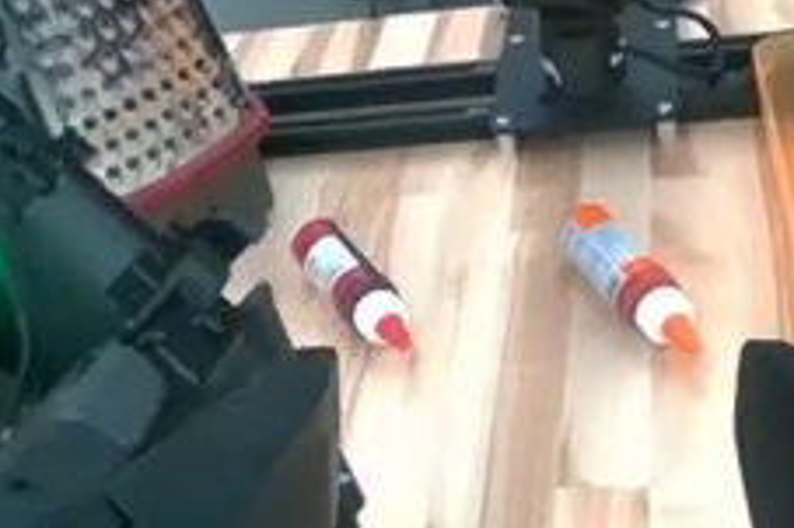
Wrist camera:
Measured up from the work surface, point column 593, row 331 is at 0.000 metres.
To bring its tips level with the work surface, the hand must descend 0.368 metres.
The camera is 0.449 metres above the work surface.
